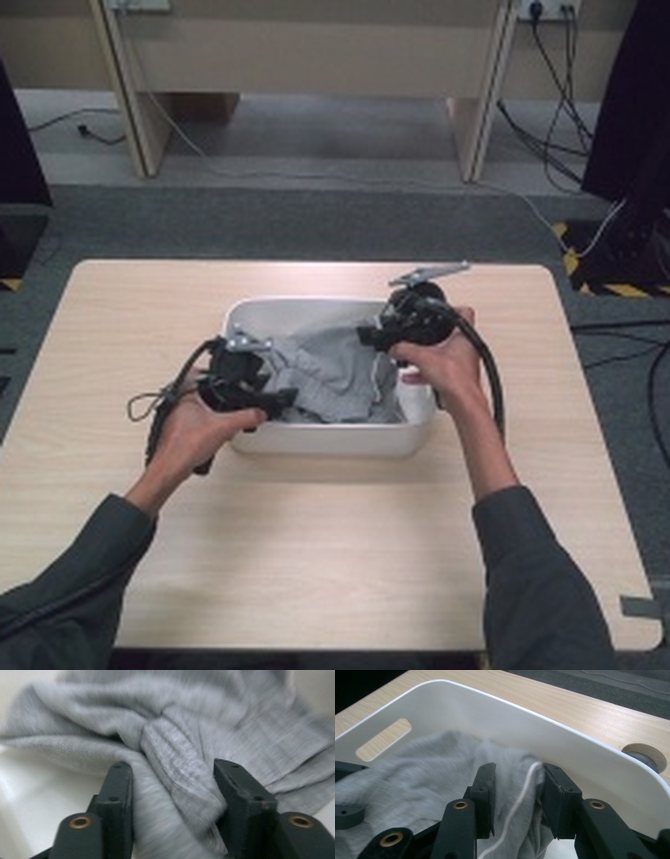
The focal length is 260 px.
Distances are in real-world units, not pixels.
From the point at (124, 807) to the point at (98, 830) it is 12 millimeters.
Between the point at (267, 840) and the point at (23, 768), the object deeper in the scene is the point at (23, 768).
Relative to the camera, the point at (44, 758) sits at a depth of 187 millimeters.
